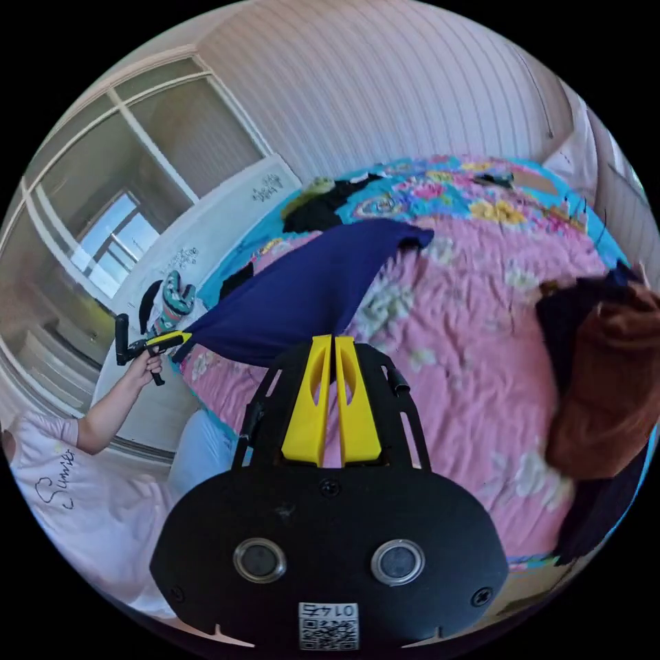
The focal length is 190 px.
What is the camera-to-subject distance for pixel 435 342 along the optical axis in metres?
0.355

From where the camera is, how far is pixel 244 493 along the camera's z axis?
0.132ft

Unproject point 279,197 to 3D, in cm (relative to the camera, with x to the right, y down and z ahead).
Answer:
(-49.5, -134.2, 155.1)

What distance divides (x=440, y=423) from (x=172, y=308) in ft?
3.288

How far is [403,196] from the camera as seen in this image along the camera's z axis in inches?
29.36

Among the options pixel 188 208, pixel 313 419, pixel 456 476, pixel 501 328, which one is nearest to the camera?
pixel 313 419

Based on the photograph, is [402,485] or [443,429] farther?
[443,429]

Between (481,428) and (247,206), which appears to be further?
(247,206)

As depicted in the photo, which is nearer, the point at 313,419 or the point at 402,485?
the point at 402,485

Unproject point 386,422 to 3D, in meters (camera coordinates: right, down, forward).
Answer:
(0.021, 0.033, 0.067)

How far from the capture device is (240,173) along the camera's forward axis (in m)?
1.206

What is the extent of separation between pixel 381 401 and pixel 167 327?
39.24 inches

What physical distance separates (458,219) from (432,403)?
24.95 inches

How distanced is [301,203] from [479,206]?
42.70 inches

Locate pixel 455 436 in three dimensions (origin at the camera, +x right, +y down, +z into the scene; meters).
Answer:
(0.203, 0.163, 0.247)

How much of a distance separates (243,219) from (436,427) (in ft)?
5.943

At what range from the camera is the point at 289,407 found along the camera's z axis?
2.90 inches

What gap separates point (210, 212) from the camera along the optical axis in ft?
3.719

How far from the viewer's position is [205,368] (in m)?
0.665

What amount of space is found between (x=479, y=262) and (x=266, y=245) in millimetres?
1116

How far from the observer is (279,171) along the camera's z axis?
1473 millimetres

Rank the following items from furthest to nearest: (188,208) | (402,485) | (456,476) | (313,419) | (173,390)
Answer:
(173,390)
(188,208)
(456,476)
(313,419)
(402,485)

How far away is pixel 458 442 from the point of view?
24.0 cm
